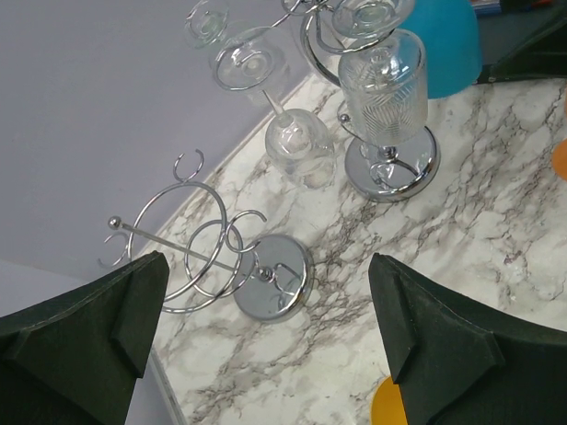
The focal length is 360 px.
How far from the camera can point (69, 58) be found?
0.510 metres

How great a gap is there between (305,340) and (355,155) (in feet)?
1.002

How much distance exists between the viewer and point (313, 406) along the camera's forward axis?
0.493 meters

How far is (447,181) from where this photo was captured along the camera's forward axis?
1.725ft

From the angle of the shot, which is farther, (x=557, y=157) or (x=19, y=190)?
(x=19, y=190)

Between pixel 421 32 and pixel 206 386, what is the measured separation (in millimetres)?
573

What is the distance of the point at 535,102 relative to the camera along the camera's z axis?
510 millimetres

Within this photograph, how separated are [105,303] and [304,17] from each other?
30.5cm

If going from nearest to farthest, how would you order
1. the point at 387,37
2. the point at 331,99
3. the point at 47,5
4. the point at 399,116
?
1. the point at 387,37
2. the point at 399,116
3. the point at 47,5
4. the point at 331,99

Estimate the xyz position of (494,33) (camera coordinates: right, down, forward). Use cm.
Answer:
(31.4, -26.6, 53.2)

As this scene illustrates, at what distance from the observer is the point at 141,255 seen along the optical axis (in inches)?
30.62

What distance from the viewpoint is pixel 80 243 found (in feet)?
2.307

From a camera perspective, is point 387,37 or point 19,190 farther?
point 19,190

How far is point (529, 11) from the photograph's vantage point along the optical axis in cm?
51.9

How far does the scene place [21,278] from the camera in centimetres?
62.9

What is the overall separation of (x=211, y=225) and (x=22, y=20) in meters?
0.416

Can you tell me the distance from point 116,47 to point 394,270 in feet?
1.862

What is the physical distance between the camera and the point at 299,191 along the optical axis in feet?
2.108

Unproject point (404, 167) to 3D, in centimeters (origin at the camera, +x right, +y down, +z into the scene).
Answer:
(18.4, -6.8, 54.7)

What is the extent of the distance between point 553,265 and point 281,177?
432mm

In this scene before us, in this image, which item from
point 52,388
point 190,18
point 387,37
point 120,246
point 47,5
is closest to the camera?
point 52,388

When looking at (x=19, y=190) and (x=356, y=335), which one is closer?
(x=356, y=335)

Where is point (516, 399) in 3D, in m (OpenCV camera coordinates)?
(0.040, 0.032, 0.060)
